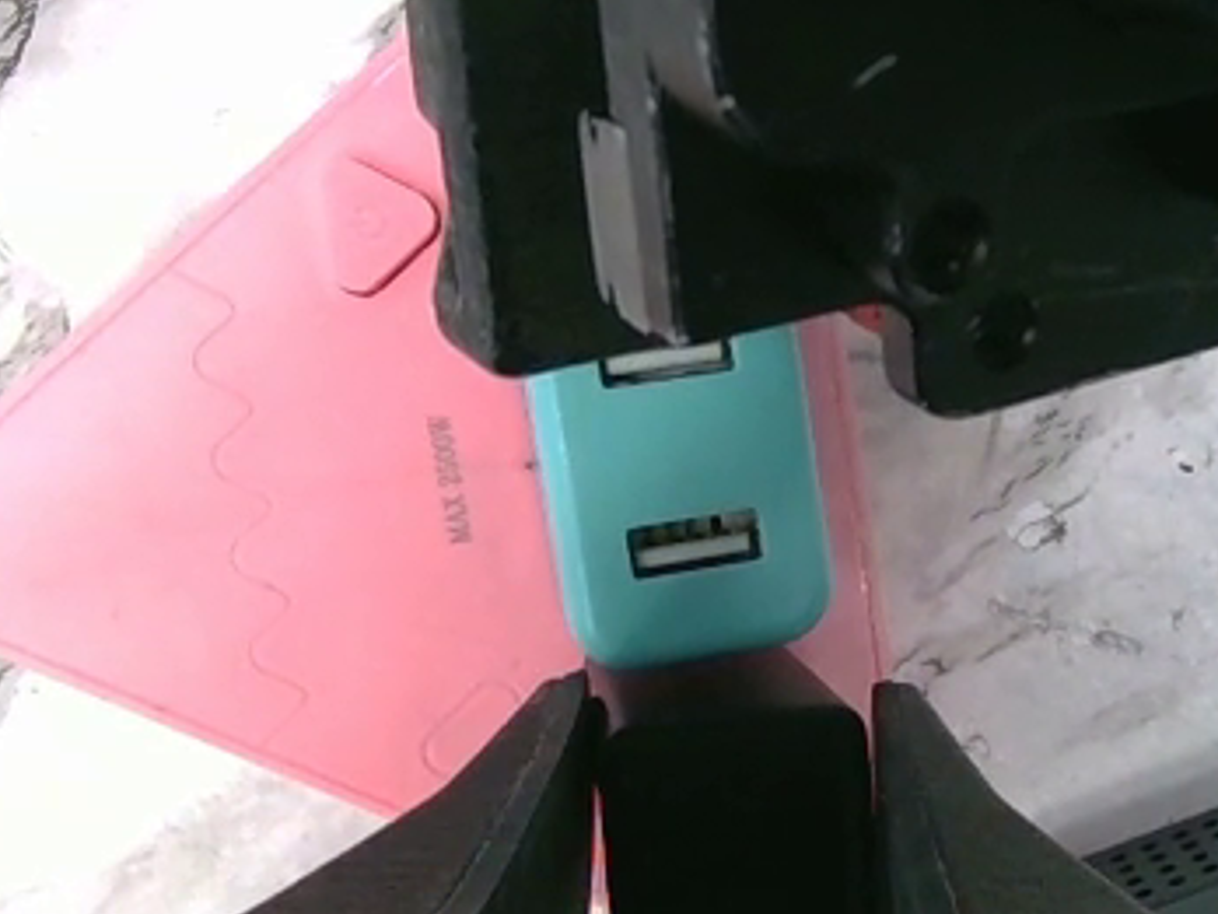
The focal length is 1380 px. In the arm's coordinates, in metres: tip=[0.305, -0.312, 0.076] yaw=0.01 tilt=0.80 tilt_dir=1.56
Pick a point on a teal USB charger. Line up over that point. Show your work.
Teal USB charger: pixel (673, 449)
Spot straight below the gripper: (736, 719)
Offset right in the picture ≈ -0.005 m
Offset up in the picture ≈ 0.029 m
Picture right, in the arm's axes = (cos(yaw), sin(yaw)) = (cos(0.01), sin(0.01)) = (1.000, 0.010)
Picture up, in the arm's axes = (-sin(yaw), cos(yaw)) = (-0.010, 1.000)
Move = offset right · picture right + offset up · picture up = -0.005 · (1.000, 0.010) + 0.029 · (-0.010, 1.000) = (-0.005, 0.029) m
Target = tip + move = (0.305, -0.312) + (-0.005, 0.029) = (0.300, -0.283) m
Length of the move = √((-0.005)² + 0.029²) = 0.029 m
Lined up before the move (within 0.02 m)? 0.029 ≥ 0.02, so no
